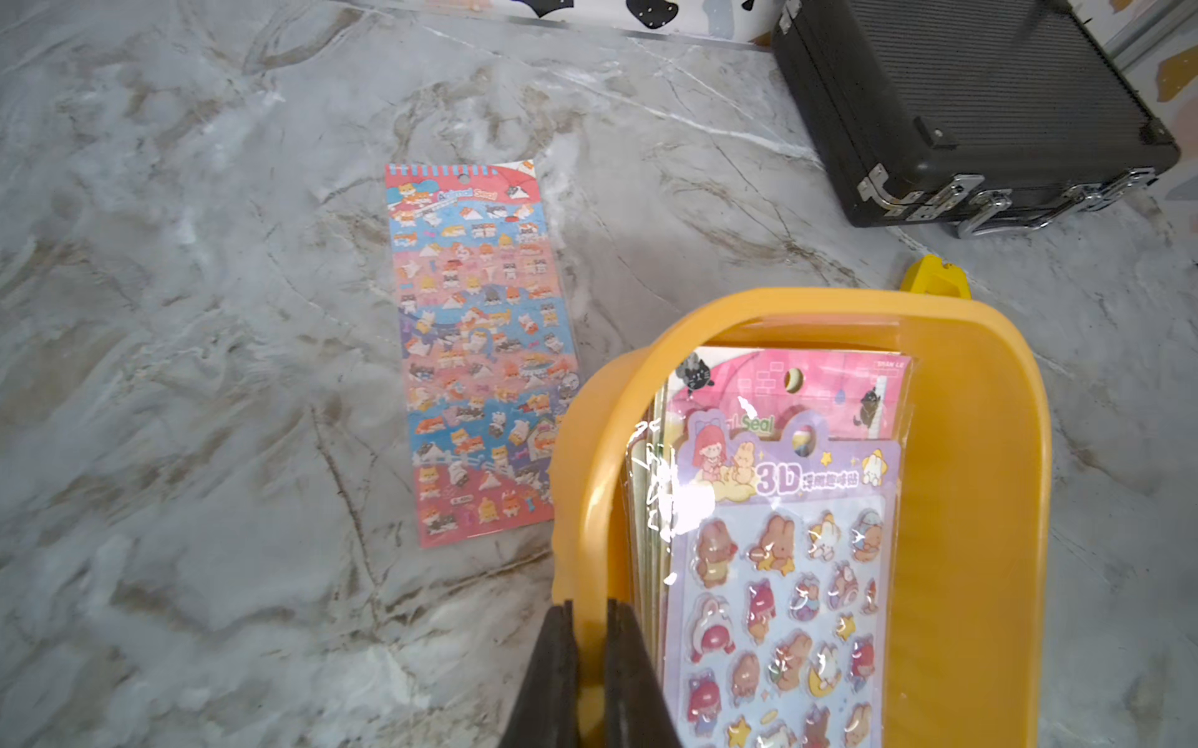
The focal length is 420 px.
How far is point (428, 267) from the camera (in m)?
0.243
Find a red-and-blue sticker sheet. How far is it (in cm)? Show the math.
Pixel: (479, 350)
Edges: (470, 166), (506, 529)
Size in pixels = √((506 - 470)² + (529 - 166)²) = 365 px
Real size ≈ 21.2 cm
Distance from the camera = focal length · real size / size in pixels = 420 · 21.2 / 365 = 24.4 cm
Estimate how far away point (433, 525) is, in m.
0.201
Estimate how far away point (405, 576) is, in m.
0.193
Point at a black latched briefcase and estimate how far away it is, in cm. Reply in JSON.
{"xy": [972, 110], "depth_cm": 30.4}
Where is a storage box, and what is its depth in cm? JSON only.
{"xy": [972, 454], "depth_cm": 13.9}
